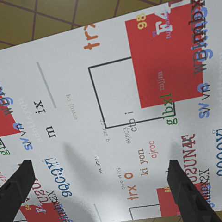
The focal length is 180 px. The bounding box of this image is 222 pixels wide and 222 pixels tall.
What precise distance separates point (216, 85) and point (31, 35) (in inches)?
5.63

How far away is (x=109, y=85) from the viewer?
0.145 meters

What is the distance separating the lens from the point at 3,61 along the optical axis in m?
0.140

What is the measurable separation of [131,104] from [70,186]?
4.45 inches

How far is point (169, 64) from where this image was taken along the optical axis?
0.450 feet

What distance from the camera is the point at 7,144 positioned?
17.3cm

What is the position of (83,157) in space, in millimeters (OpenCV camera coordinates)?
(-27, 45, 177)

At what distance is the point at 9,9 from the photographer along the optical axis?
4.89 inches

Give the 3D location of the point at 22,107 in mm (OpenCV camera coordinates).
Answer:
(-76, -3, 156)

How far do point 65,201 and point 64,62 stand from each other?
0.511 ft

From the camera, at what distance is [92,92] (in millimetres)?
148

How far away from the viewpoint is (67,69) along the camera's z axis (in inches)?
5.54

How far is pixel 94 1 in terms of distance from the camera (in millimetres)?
121

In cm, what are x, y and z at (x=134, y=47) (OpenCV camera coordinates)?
(1.7, -4.6, 13.3)

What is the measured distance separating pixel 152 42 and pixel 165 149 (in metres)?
0.095

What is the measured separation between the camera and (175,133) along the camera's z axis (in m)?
0.162
